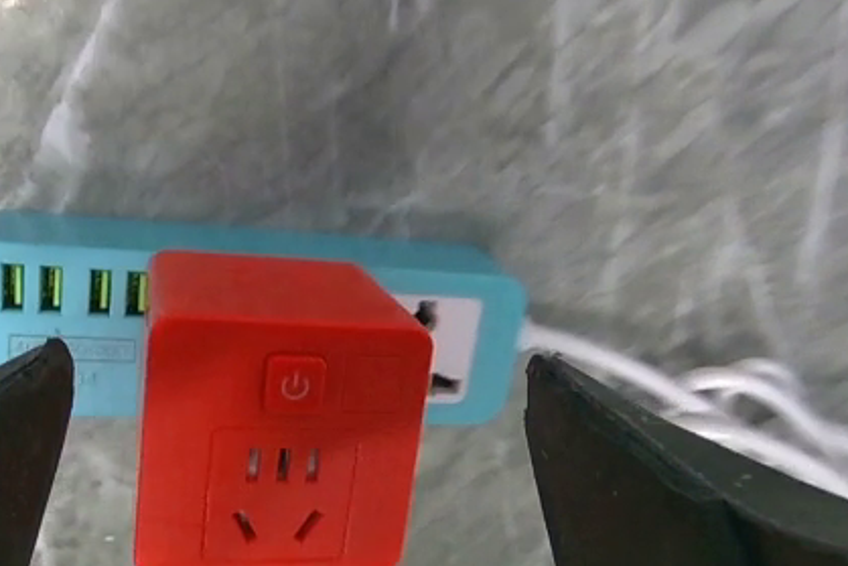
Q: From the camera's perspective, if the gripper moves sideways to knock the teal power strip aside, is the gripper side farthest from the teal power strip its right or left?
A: right
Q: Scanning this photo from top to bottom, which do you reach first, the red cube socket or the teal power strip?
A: the teal power strip
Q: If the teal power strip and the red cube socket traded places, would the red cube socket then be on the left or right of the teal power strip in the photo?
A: left
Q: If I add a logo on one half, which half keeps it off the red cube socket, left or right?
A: right
